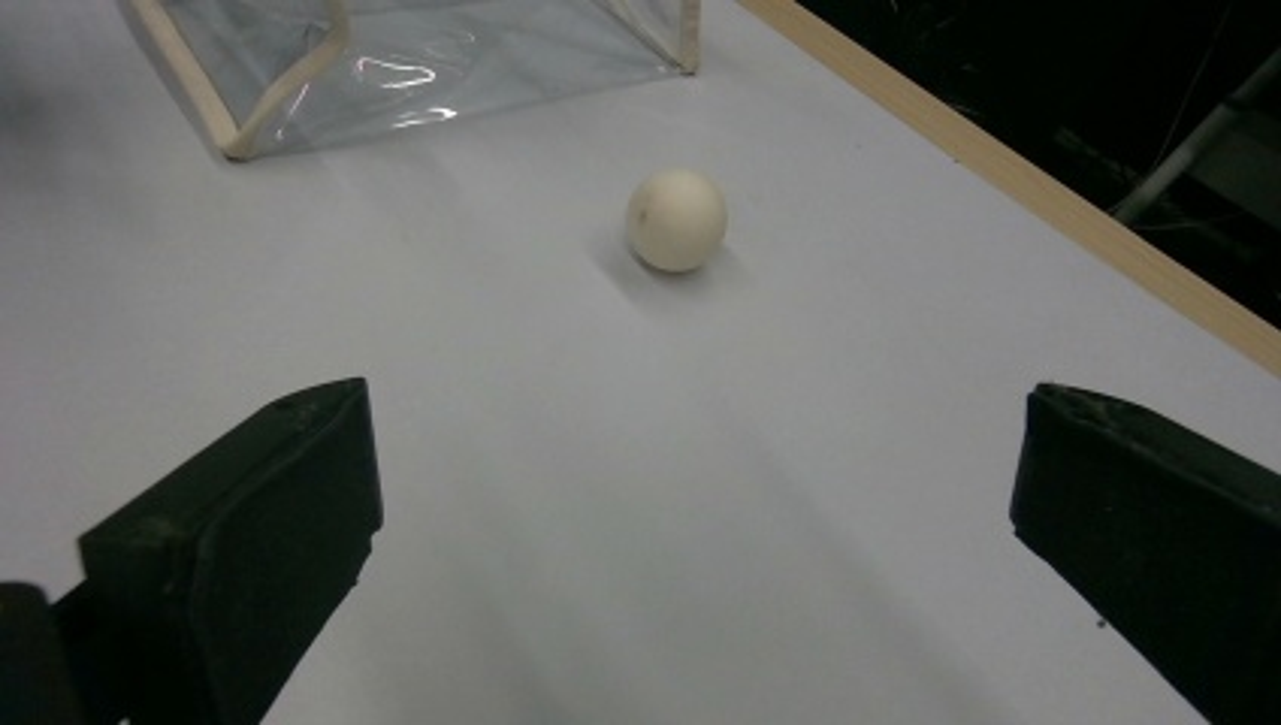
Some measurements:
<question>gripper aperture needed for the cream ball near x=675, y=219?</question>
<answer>0.038m</answer>
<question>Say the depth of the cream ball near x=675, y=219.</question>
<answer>0.242m</answer>
